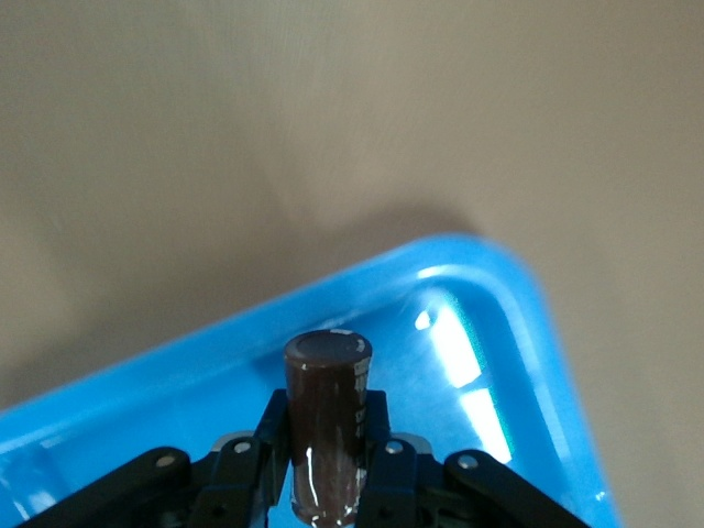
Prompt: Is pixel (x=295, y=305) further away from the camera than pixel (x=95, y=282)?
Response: no

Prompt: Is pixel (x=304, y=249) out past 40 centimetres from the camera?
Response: no

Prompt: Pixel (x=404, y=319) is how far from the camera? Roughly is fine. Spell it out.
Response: eighteen centimetres

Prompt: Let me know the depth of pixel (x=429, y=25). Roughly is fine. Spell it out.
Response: sixteen centimetres

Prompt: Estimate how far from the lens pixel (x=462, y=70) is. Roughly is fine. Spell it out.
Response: sixteen centimetres

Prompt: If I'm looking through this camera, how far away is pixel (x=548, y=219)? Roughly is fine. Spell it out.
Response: seventeen centimetres

